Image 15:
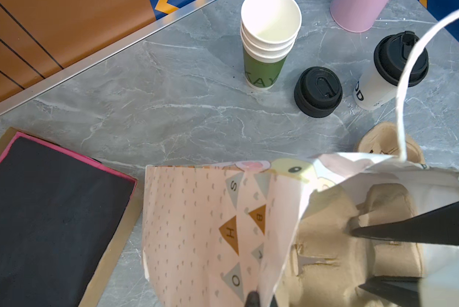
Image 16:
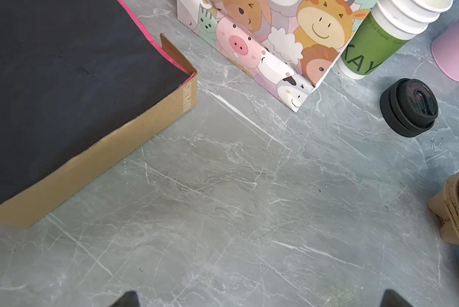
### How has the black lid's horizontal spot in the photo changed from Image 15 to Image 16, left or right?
Right

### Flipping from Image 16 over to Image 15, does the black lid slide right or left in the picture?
Left

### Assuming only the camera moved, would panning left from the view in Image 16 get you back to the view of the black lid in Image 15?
No

